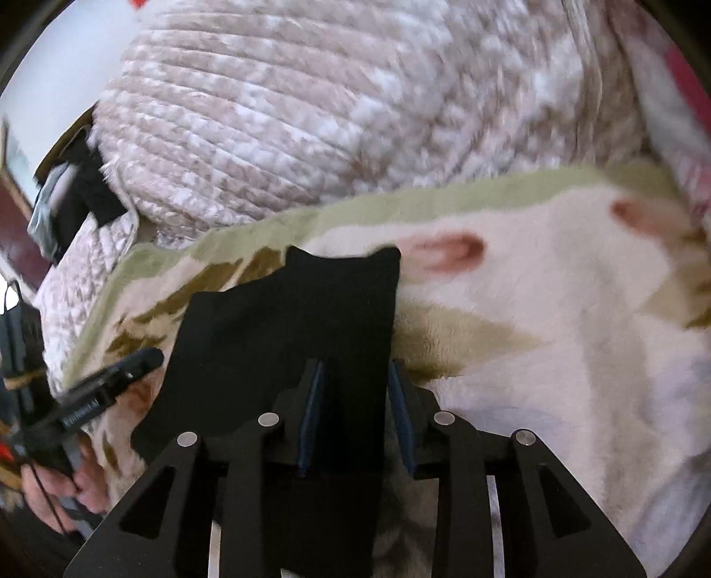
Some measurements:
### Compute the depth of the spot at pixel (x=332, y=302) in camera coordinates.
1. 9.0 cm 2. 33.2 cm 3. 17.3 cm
3

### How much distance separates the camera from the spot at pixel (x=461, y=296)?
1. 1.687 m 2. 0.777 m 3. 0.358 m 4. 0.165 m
4

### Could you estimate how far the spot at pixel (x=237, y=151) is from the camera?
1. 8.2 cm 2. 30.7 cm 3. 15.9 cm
2

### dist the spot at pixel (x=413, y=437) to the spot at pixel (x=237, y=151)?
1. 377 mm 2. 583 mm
1

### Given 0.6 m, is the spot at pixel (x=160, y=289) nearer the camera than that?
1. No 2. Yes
2

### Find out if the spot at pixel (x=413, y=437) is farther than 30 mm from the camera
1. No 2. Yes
2

